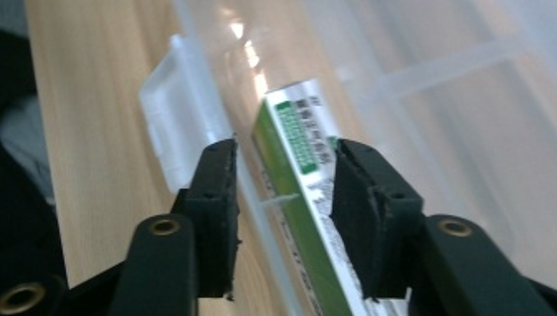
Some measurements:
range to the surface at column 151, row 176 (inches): 10
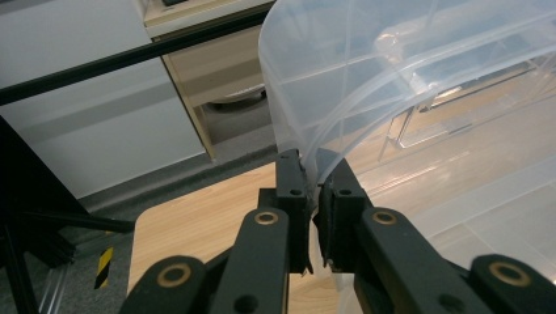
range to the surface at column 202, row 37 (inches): 36
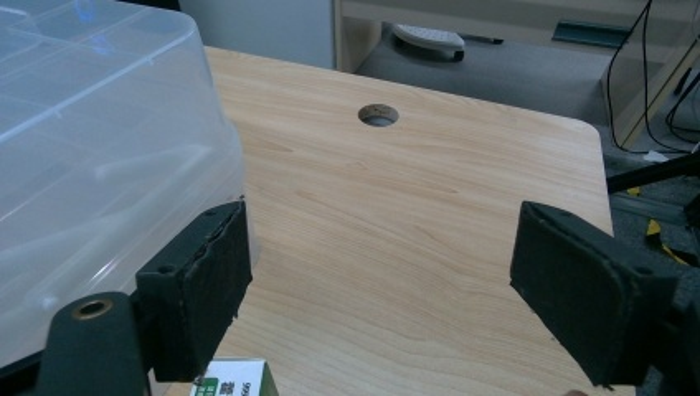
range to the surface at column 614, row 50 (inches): 46
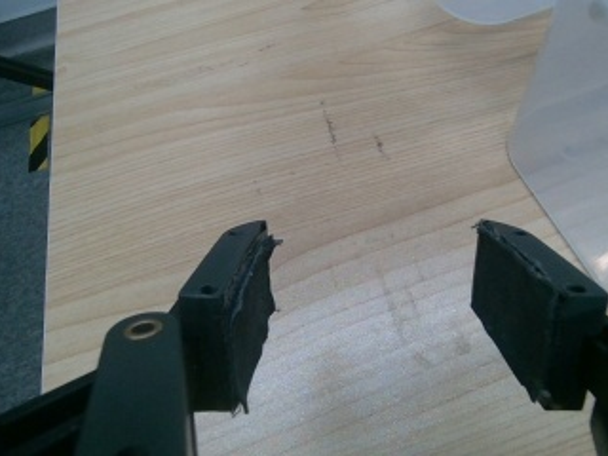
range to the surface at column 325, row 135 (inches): 8
